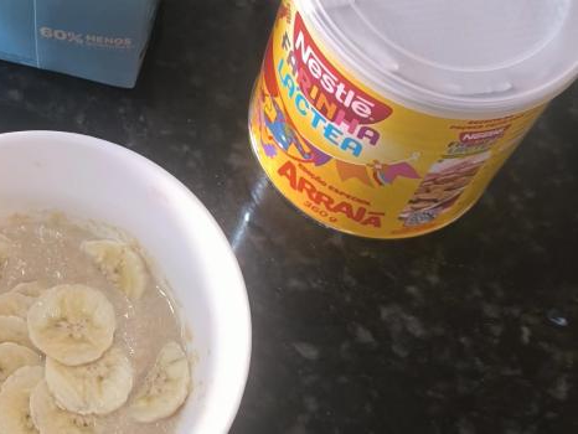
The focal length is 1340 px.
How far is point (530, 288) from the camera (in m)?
0.482
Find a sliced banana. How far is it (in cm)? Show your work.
Position in the image: (72, 324)
Opposite edges: (27, 319), (114, 329)
Span in pixels = √((114 − 27)² + (329 − 319)²) = 88 px
Actual span ≈ 2.9 cm
Depth = focal length × actual span / span in pixels = 1340 × 2.9 / 88 = 44.2 cm
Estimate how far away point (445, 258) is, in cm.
48.5
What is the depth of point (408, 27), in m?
0.413
